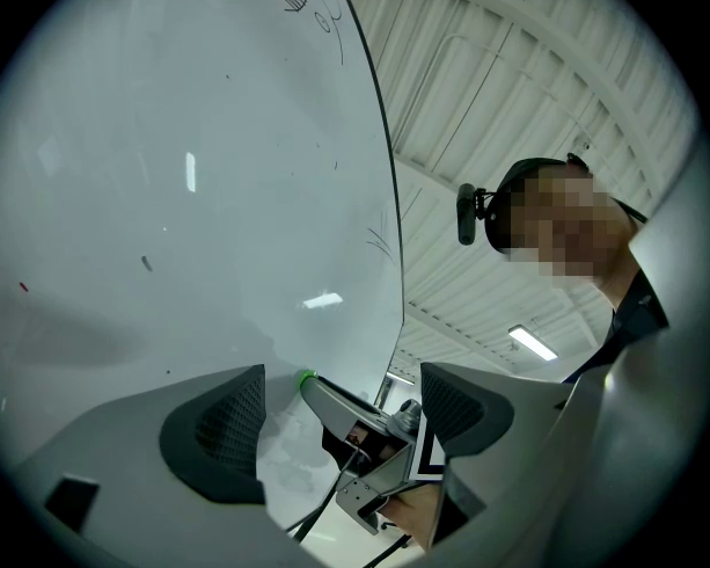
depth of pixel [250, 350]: 12.9cm
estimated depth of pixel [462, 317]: 246.5cm
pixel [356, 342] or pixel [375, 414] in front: pixel [375, 414]
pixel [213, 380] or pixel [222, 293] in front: pixel [213, 380]
